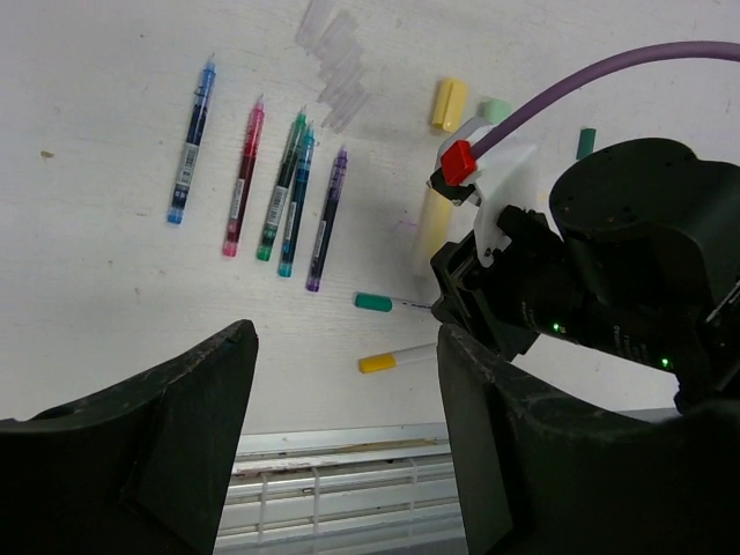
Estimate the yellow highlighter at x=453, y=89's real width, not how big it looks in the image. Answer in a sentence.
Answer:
For the yellow highlighter at x=453, y=89, the width is 0.024 m.
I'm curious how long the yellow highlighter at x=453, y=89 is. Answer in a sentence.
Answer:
The longest measurement of the yellow highlighter at x=453, y=89 is around 0.042 m.
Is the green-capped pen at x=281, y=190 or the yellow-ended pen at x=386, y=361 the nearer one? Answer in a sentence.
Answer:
In the comparison between the green-capped pen at x=281, y=190 and the yellow-ended pen at x=386, y=361, the closer to the camera is the green-capped pen.
